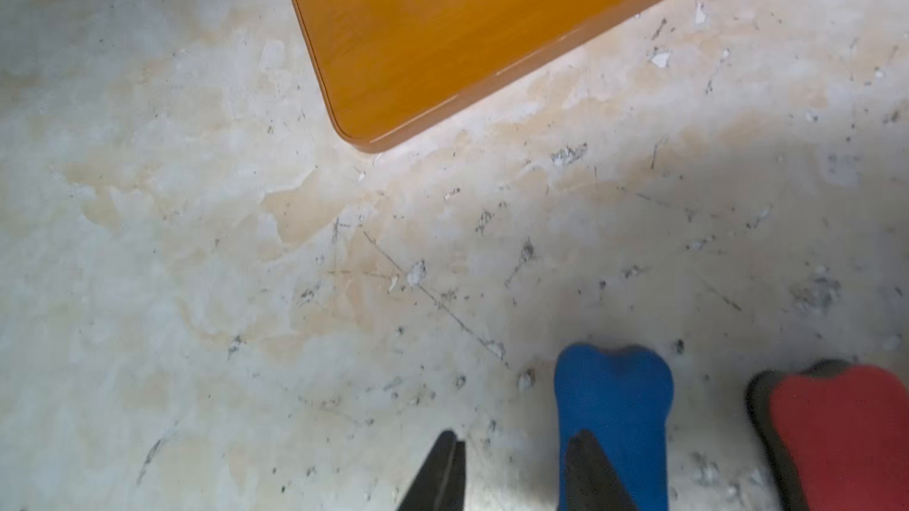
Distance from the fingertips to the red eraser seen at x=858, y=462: 10.0 centimeters.
